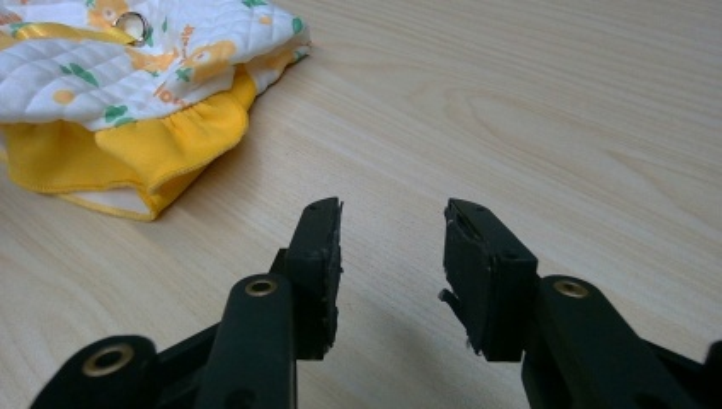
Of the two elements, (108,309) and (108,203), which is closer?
(108,309)

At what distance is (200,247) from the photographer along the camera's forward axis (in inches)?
5.90

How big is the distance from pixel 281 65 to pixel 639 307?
0.651ft

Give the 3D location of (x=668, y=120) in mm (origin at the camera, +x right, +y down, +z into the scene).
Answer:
(153, -42, 183)

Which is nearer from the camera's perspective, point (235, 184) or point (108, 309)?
point (108, 309)

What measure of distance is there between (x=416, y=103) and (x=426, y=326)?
11.7 centimetres

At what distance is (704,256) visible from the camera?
0.141m

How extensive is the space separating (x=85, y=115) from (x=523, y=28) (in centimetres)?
24.2

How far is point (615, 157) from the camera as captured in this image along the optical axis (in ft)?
0.559

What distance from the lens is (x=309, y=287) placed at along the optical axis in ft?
0.242

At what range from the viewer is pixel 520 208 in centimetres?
15.6

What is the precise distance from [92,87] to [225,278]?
10.0cm

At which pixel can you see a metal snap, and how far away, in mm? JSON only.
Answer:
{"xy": [133, 23], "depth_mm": 221}

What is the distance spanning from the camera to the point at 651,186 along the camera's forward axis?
6.31 inches

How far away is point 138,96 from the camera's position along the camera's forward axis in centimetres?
16.6

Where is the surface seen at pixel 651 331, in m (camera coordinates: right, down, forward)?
(0.100, 0.044, 0.126)

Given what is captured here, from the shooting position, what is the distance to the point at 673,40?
221mm
